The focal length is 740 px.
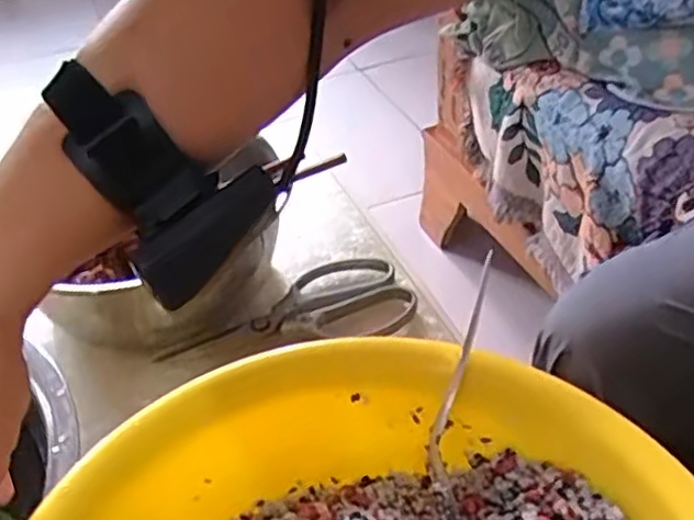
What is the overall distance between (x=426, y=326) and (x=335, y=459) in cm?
19.2

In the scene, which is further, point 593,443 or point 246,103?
point 593,443

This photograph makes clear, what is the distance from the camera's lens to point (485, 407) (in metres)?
0.401

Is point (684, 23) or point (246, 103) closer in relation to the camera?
point (246, 103)

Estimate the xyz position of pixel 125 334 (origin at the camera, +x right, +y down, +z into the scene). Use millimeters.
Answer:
(-167, 56, 554)

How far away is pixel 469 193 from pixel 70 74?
98.4cm

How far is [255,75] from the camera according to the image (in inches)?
12.52

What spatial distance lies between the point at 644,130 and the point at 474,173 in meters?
0.342

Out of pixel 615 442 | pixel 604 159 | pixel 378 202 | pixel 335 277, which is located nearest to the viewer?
pixel 615 442

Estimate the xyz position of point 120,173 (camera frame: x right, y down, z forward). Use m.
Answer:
(-0.092, -0.035, 0.296)

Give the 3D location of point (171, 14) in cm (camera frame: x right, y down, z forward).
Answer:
(-7.0, -9.8, 29.2)

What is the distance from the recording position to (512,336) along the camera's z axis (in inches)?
57.88

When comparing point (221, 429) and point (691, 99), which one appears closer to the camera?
point (221, 429)

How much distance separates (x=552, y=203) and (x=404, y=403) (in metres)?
0.620

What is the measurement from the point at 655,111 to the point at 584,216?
0.143 metres

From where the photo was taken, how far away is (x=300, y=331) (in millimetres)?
580

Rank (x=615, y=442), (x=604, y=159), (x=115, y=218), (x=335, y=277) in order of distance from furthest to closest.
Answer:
(x=604, y=159)
(x=335, y=277)
(x=615, y=442)
(x=115, y=218)

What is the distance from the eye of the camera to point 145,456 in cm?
37.1

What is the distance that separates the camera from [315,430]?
0.420 metres

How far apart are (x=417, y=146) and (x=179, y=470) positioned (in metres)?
1.115

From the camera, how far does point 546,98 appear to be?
3.094ft

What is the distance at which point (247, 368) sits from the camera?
404 mm

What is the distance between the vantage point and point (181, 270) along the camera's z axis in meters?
0.310
